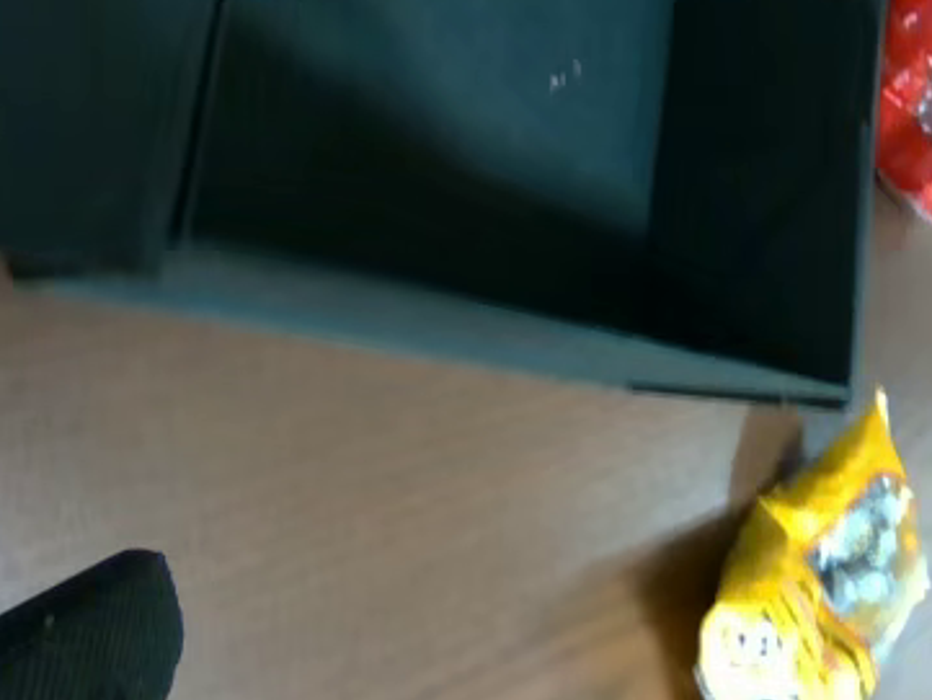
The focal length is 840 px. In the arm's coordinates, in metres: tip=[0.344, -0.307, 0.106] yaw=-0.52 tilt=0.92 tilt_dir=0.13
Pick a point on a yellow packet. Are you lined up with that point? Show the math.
Yellow packet: at (822, 590)
Going straight down, the gripper lands at: (155, 479)
Offset right in the image ≈ 0.236 m
Offset up in the image ≈ -0.064 m
Image right, in the arm's axes = (cos(yaw), sin(yaw)) = (cos(-0.52), sin(-0.52)) = (0.868, -0.497)
Image up, in the arm's axes = (-sin(yaw), cos(yaw)) = (0.497, 0.868)
Move = offset right · image right + offset up · image up = 0.236 · (0.868, -0.497) + (-0.064) · (0.497, 0.868) = (0.173, -0.173) m
New position = tip + move = (0.344, -0.307) + (0.173, -0.173) = (0.517, -0.480) m
Length of the move = √(0.173² + (-0.173)²) = 0.245 m
Lined up (within 0.02 m)? 0.245 ≥ 0.02, so no
